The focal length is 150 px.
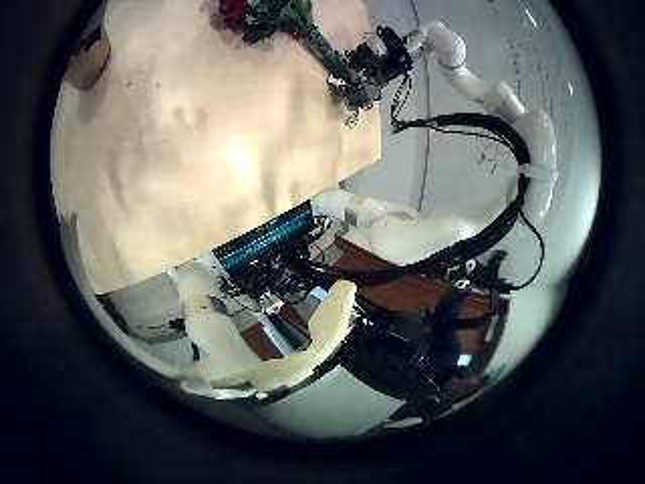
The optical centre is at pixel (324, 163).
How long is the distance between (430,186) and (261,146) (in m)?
1.297

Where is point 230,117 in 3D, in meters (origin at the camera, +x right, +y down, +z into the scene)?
(-0.186, -0.090, 0.267)

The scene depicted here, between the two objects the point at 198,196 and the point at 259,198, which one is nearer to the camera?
the point at 198,196

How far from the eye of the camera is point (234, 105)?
0.268 metres

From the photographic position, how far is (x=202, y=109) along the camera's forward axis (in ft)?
0.737

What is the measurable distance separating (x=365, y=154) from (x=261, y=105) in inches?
19.03

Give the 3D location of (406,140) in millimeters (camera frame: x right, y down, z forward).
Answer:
(642, -184, 1112)

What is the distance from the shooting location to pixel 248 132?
11.77 inches

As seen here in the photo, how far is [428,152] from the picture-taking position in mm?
1027

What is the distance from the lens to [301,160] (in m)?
0.412

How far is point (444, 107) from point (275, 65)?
1068 mm

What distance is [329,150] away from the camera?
48.4cm

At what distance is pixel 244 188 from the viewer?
12.22 inches

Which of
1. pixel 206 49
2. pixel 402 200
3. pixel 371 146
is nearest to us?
pixel 206 49

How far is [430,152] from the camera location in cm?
102.4

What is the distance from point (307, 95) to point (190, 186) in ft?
1.137

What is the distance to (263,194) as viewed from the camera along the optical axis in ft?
1.131

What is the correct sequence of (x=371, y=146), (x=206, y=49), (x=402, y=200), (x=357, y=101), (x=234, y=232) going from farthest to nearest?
1. (x=402, y=200)
2. (x=371, y=146)
3. (x=357, y=101)
4. (x=234, y=232)
5. (x=206, y=49)

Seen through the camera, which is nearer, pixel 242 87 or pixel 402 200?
pixel 242 87

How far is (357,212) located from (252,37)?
0.467m

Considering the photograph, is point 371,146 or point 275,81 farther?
point 371,146

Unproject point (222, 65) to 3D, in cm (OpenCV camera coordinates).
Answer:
(-20.0, -19.2, 23.0)

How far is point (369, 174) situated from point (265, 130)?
1276 mm
